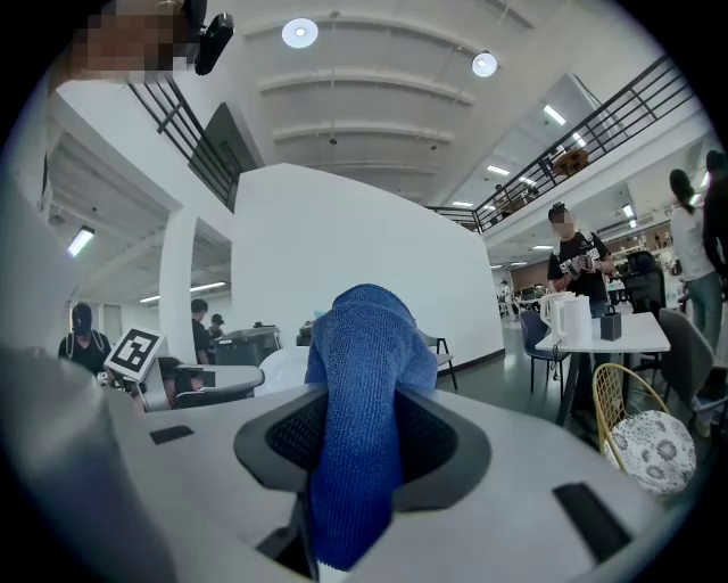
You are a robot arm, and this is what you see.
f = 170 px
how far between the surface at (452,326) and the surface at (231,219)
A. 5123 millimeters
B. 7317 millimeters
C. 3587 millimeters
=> C.
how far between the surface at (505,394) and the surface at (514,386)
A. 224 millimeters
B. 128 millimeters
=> A.
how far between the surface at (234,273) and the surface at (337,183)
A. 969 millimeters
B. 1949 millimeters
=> B.
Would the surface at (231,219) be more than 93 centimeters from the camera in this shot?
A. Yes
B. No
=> A.
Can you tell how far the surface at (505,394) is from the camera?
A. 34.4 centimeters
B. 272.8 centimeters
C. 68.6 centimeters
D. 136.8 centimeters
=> D.
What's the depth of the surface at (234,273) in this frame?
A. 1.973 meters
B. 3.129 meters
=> A.
